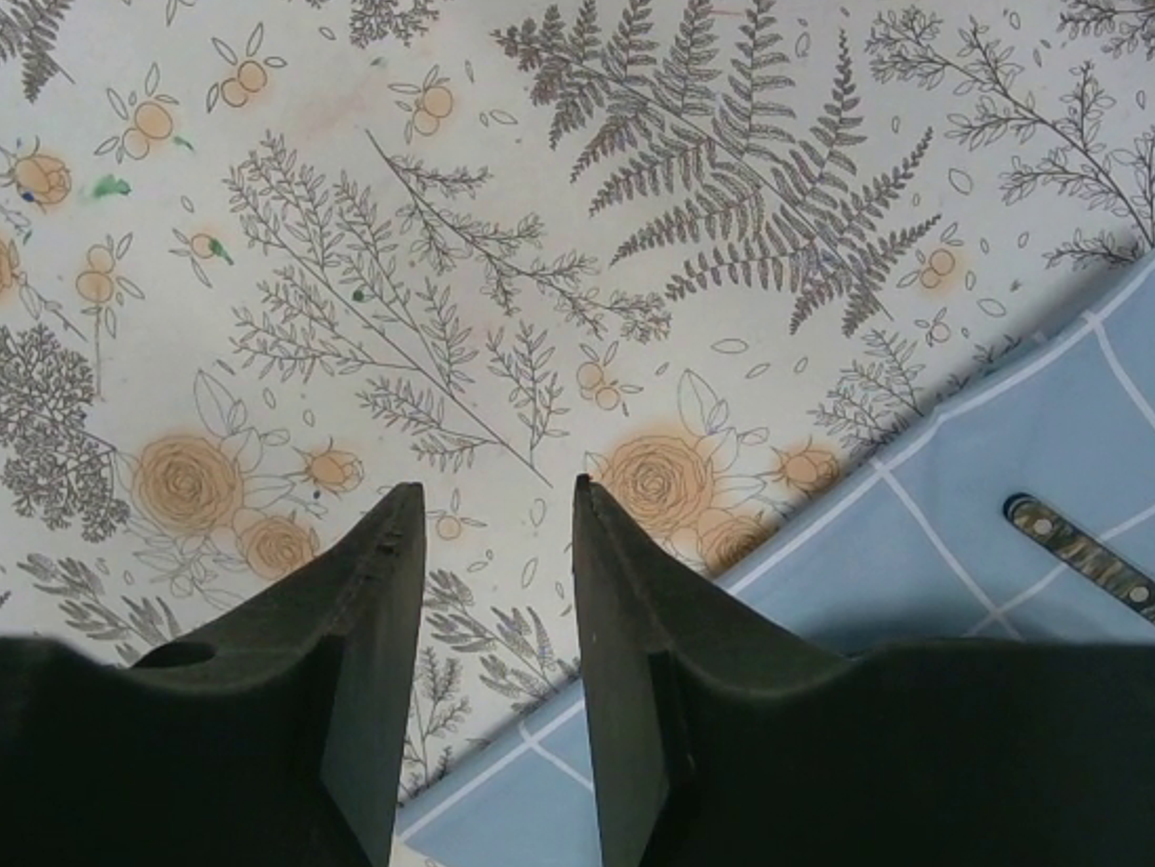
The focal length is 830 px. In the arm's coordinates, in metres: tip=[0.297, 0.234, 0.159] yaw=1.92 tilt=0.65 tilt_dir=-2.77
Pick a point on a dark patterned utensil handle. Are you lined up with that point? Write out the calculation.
Dark patterned utensil handle: pixel (1036, 520)
Where the gripper would land if lowered straight down: (511, 359)
Offset right in the image ≈ 0.187 m
Offset up in the image ≈ -0.056 m
Image right, in the arm's axes = (cos(yaw), sin(yaw)) = (cos(1.92), sin(1.92)) = (-0.342, 0.940)
Image up, in the arm's axes = (-sin(yaw), cos(yaw)) = (-0.940, -0.342)
Move = offset right * image right + offset up * image up = 0.187 * (-0.342, 0.940) + (-0.056) * (-0.940, -0.342) = (-0.011, 0.195) m
Goal = tip + move = (0.297, 0.234) + (-0.011, 0.195) = (0.286, 0.429) m
Distance to move = sqrt((-0.011)^2 + 0.195^2) = 0.195 m
Lined up (within 0.02 m)? 0.195 >= 0.02, so no
